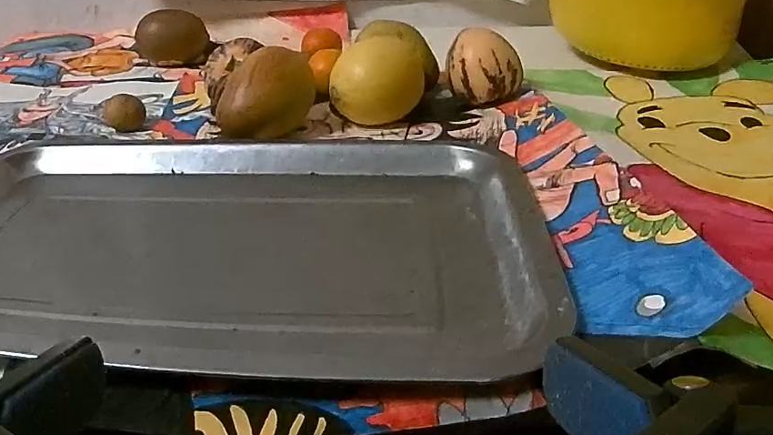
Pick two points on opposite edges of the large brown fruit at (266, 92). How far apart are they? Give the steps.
Actual span ≈ 5.7 cm
Edge pixels: (222, 91), (315, 94)
Span in the image = √((315 − 222)² + (94 − 91)²) = 93 px
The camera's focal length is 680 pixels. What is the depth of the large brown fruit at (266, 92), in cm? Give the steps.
Depth = focal length × actual span ÷ span in the image = 680 × 5.7 ÷ 93 = 41.7 cm
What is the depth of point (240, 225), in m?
0.328
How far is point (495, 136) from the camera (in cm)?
40.8
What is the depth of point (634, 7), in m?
0.470
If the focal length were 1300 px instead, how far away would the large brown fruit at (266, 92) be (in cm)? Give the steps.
Depth = focal length × actual span ÷ span in the image = 1300 × 5.7 ÷ 93 = 79.7 cm
